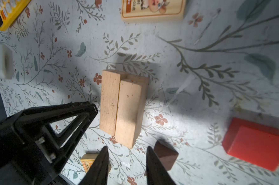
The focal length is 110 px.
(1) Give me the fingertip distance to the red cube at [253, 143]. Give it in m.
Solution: 0.103 meters.
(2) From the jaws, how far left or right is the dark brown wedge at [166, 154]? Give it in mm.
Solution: 47 millimeters to the right.
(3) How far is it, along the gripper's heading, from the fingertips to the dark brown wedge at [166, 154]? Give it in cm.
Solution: 1.8 centimeters.
